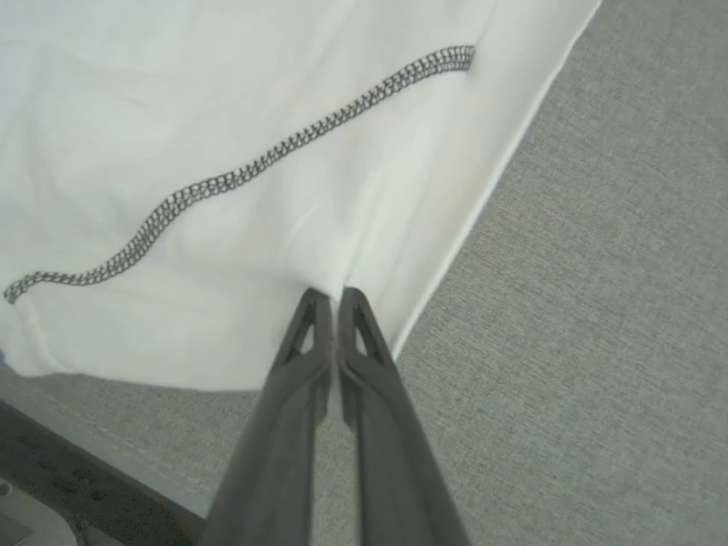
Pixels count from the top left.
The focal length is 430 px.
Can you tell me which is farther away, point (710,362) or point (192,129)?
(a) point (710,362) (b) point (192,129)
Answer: (a) point (710,362)
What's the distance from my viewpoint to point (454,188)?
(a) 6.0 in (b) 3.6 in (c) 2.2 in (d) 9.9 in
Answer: (a) 6.0 in
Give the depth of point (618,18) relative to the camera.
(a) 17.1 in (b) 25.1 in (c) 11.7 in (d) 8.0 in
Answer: (d) 8.0 in
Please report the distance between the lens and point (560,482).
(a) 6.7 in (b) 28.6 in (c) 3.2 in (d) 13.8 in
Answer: (a) 6.7 in
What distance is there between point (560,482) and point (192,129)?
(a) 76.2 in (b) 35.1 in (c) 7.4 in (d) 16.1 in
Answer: (c) 7.4 in
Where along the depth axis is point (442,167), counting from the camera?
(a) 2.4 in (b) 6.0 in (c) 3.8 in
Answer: (b) 6.0 in
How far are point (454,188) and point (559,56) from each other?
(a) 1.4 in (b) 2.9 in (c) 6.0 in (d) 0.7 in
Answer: (b) 2.9 in
